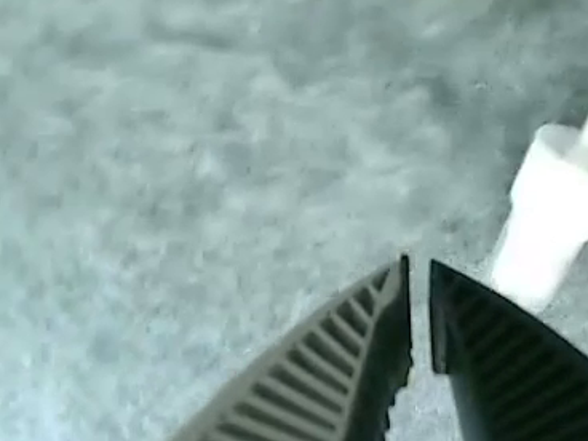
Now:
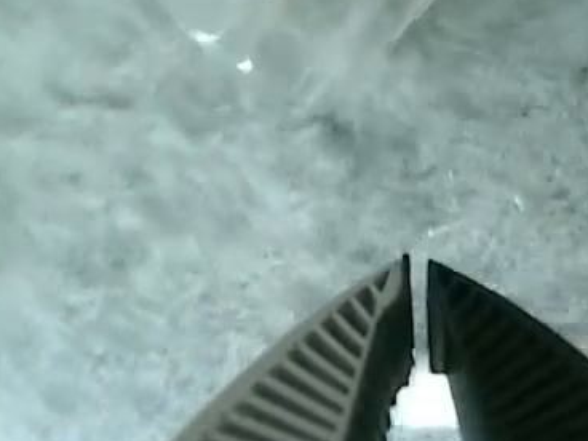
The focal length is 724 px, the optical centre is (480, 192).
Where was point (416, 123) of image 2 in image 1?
[531, 96]
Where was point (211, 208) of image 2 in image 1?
[311, 163]
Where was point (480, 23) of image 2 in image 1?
out of view
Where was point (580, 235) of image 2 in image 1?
out of view
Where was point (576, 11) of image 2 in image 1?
out of view
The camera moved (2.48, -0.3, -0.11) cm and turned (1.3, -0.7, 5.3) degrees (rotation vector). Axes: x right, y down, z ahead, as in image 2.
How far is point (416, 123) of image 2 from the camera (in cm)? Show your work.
In image 1: (531, 96)
Lens distortion: small
Without the rotation = (531, 96) rotated by (-1.3, 0.7, -5.3) degrees = (531, 108)
Disparity in x = 531 − 416 = 115 px
Pixels from centre = 531 − 480 = 51 px
Depth = (focal length × move right − pixels from centre × move ahead) / disparity = (724 × 2.48 − 51 × (-0.11)) / 115 = (1795.52 − (-5.61)) / 115 = 1801.13 / 115 = 15.7 cm
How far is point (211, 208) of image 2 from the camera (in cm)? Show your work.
In image 1: (311, 163)
Lens distortion: small
Without the rotation = (311, 163) rotated by (-1.3, 0.7, -5.3) degrees = (319, 195)
Disparity in x = 319 − 211 = 108 px
Pixels from centre = 319 − 480 = -161 px
Depth = (focal length × move right − pixels from centre × move ahead) / disparity = (724 × 2.48 − (-161) × (-0.11)) / 108 = (1795.52 − 17.71) / 108 = 1777.81 / 108 = 16.5 cm
